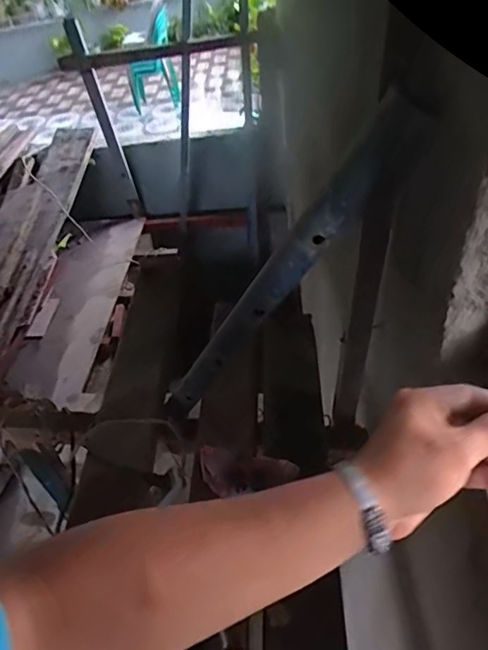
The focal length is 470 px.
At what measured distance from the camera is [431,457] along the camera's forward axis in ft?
0.94

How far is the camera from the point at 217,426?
0.84 meters

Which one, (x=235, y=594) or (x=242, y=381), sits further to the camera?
(x=242, y=381)

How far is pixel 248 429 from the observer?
841 mm

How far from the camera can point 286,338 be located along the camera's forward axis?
83.7cm

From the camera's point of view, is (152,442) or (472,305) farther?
(152,442)

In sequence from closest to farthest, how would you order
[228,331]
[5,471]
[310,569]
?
[310,569], [228,331], [5,471]

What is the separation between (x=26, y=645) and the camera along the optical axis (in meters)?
0.23

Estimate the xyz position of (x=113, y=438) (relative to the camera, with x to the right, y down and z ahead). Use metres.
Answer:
(-0.227, 0.197, 0.814)

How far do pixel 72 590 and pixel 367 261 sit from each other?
46.1 cm

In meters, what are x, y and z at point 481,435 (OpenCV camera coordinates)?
(0.150, 0.070, 0.296)

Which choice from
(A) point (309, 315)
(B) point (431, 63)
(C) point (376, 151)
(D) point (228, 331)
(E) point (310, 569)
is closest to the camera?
(E) point (310, 569)

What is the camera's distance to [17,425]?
0.92m

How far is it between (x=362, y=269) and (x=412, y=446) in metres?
0.33

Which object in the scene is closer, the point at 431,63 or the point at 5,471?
the point at 431,63

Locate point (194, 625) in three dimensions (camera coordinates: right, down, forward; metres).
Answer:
(-0.028, 0.170, 0.264)

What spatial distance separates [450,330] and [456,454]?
164 mm

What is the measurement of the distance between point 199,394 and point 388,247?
0.44 m

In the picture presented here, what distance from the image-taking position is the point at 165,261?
1.32 m

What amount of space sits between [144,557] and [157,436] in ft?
1.97

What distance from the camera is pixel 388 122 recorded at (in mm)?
405

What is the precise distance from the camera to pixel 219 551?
264 millimetres

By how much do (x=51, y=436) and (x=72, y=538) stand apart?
2.410ft
